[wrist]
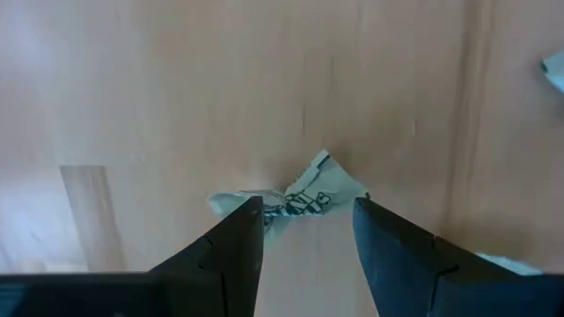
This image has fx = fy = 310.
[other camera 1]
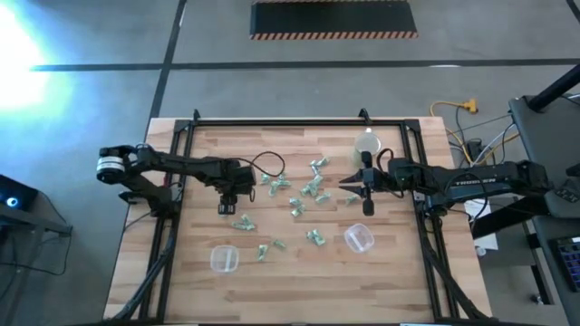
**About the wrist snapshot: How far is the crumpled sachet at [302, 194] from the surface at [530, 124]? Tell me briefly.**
Approximately 81 mm.

